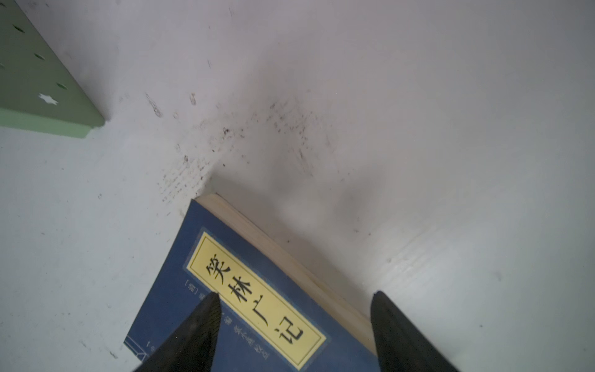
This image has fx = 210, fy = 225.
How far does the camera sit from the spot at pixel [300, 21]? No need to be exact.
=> Roughly 13 cm from the viewpoint.
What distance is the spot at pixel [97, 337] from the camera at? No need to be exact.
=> 17 cm from the camera.
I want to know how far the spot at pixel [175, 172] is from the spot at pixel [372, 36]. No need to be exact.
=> They're about 16 cm apart.
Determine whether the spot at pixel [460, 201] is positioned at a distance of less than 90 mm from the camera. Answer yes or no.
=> no
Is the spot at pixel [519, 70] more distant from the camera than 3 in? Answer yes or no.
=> yes
